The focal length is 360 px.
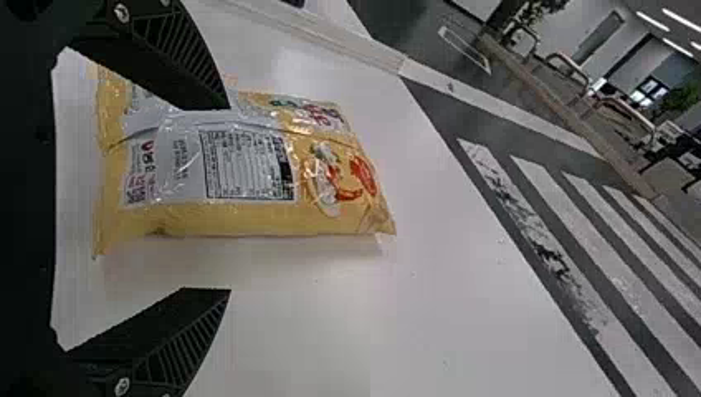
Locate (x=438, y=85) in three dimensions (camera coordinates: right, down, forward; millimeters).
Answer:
(857, -1157, 3710)

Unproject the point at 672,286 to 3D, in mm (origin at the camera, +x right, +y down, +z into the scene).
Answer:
(2722, 777, 3069)

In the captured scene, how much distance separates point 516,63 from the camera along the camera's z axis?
7.32 meters

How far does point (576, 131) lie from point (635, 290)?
13.701ft

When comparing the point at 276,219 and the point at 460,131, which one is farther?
the point at 460,131

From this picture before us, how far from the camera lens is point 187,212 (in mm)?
236

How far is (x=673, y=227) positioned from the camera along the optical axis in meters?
4.70

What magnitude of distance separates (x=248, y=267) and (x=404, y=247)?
0.17 metres

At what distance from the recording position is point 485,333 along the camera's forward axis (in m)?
0.35

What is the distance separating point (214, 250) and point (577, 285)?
250.8 cm

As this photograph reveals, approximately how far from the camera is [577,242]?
8.859 feet

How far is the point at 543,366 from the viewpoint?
0.36 metres

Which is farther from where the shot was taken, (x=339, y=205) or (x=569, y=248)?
(x=569, y=248)

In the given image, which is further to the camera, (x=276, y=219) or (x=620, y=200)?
(x=620, y=200)

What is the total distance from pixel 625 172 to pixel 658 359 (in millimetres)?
4238

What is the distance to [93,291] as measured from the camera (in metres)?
0.21

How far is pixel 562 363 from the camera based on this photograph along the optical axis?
37.7cm
